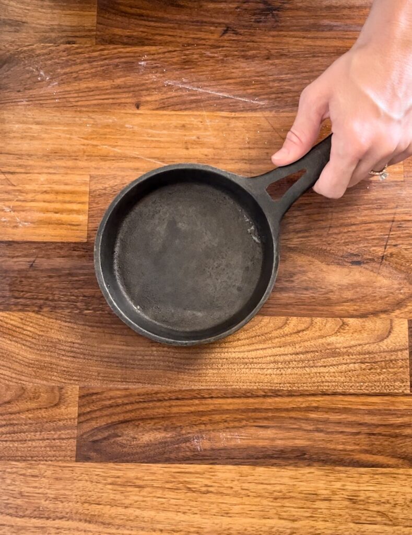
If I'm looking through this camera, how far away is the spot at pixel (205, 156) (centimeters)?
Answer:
64.6 centimetres
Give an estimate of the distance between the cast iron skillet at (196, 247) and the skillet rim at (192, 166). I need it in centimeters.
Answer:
6.4 centimetres
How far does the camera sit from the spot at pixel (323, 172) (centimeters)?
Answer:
59.5 centimetres
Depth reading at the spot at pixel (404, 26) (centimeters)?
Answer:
56.3 centimetres
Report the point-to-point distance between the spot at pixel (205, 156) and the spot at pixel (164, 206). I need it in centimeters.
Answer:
5.1 centimetres
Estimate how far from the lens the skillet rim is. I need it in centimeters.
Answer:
61.6 centimetres
